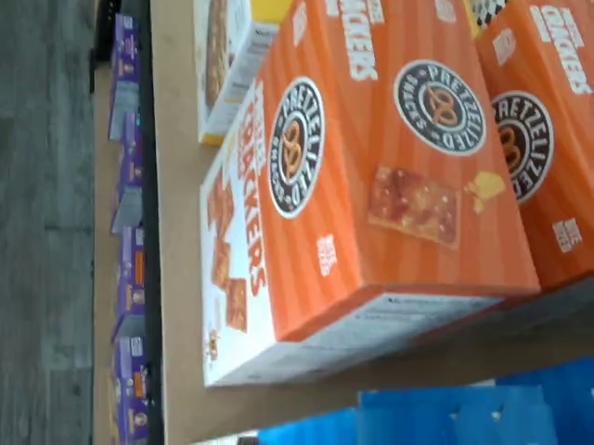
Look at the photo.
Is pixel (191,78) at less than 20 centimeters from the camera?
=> No.
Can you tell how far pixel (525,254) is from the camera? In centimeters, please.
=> 19.1
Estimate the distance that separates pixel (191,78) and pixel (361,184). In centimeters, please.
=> 28.5
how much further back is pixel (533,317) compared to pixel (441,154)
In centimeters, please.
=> 12.0
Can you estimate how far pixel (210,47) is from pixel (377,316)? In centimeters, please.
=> 24.9
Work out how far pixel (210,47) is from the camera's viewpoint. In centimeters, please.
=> 37.4
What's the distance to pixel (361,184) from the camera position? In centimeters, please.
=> 17.9
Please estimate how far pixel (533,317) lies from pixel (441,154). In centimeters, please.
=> 16.2
